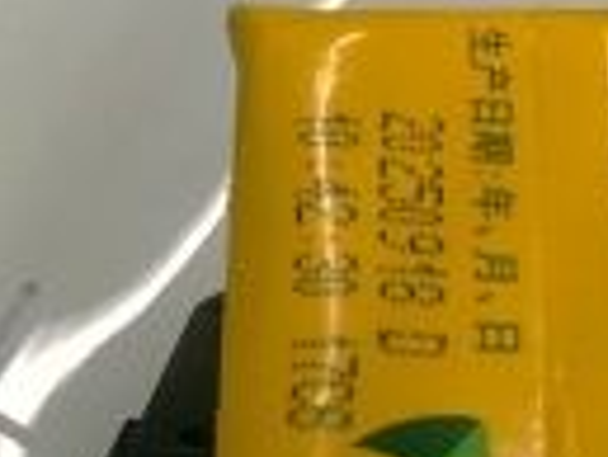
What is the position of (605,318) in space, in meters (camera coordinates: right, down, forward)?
(0.021, 0.006, 0.070)

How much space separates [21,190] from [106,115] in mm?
25

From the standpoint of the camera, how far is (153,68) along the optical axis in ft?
0.780

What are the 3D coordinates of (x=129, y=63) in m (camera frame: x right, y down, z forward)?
(-0.039, -0.037, 0.238)

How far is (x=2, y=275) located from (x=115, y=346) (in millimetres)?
29

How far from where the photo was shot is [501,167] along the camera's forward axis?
0.244 feet

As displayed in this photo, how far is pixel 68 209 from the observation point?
0.739 ft

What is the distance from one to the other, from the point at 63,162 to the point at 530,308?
174 millimetres

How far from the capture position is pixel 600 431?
68mm

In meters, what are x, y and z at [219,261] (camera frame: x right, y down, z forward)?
(-0.018, 0.007, 0.220)

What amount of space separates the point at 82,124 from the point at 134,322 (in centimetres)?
4.8

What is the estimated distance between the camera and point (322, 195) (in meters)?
0.075

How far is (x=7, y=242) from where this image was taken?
8.77 inches

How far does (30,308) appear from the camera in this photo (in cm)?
21.6

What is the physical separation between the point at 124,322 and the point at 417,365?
153 mm

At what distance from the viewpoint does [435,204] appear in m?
0.073

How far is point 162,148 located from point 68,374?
54 mm

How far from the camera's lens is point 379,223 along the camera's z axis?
0.240ft
